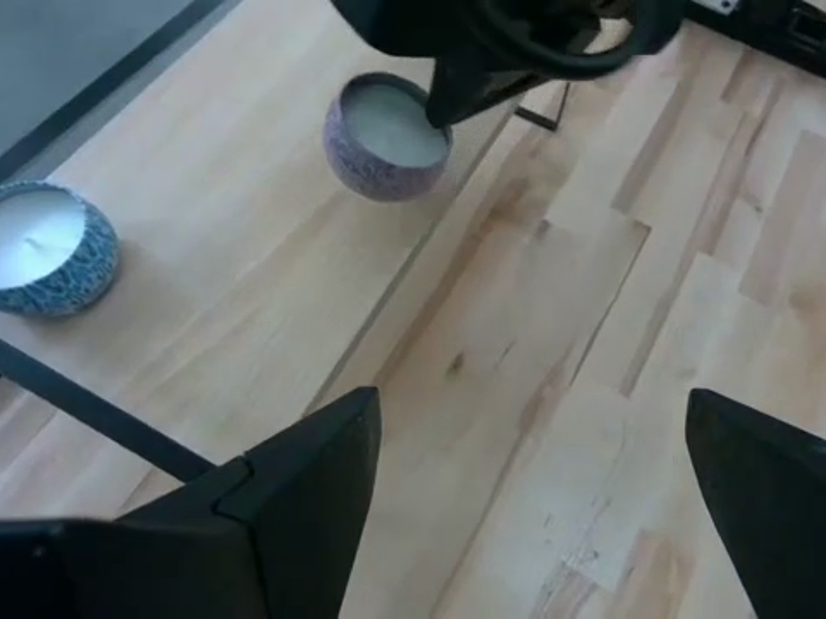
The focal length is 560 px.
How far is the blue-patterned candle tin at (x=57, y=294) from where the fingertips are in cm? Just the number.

25.1

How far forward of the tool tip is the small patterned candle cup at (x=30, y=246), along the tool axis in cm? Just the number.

14.6

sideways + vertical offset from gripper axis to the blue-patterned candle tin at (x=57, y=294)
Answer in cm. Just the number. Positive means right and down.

[-20.6, 2.1]

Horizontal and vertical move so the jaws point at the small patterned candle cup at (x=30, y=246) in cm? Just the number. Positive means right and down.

[-21.6, 0.0]

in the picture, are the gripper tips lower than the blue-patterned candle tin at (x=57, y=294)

yes

